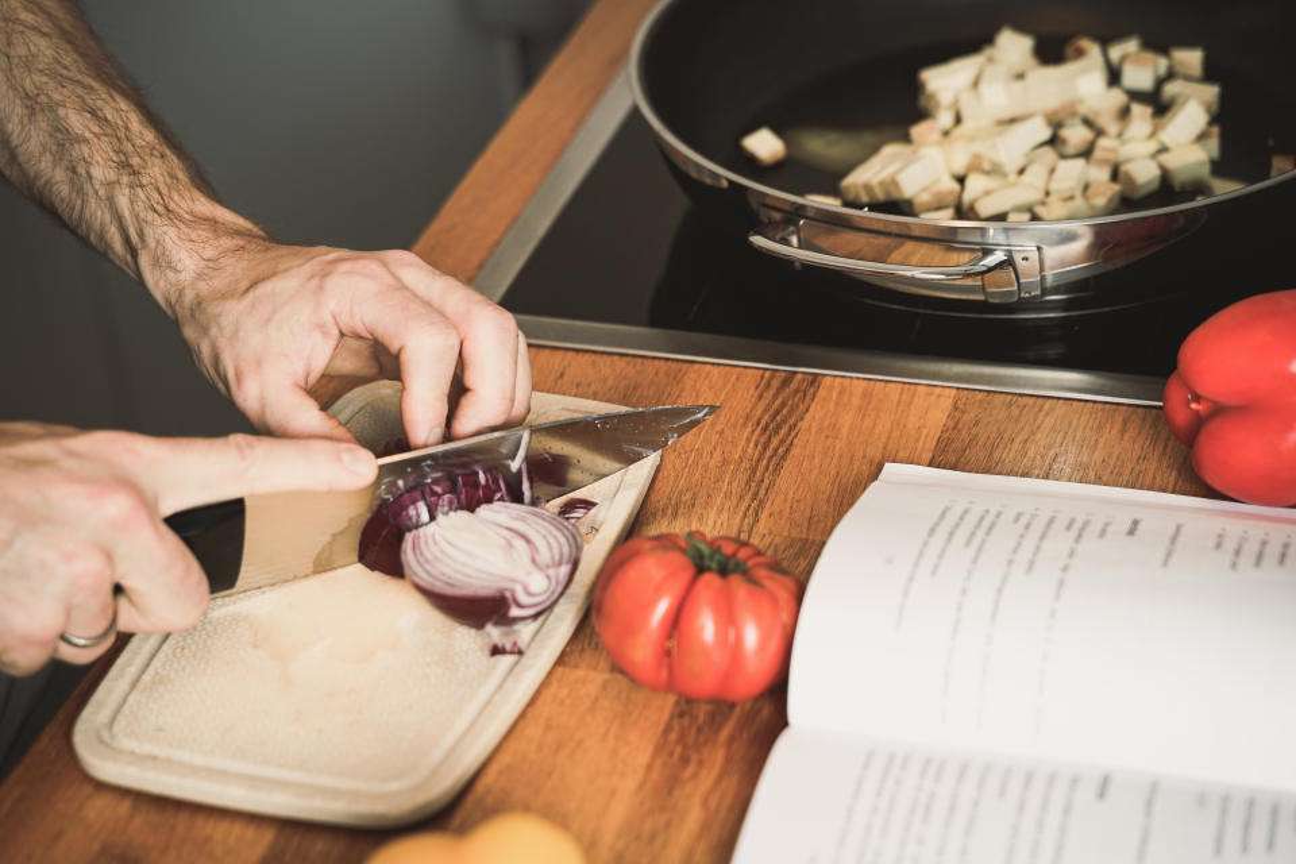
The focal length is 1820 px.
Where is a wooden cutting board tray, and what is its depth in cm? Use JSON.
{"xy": [336, 678], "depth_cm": 75.4}
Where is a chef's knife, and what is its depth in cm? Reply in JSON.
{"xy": [340, 515], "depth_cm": 77.8}
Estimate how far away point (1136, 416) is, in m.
0.85
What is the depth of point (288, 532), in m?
0.77
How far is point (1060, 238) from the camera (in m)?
0.81
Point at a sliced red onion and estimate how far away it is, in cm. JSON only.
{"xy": [493, 563], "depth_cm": 76.1}
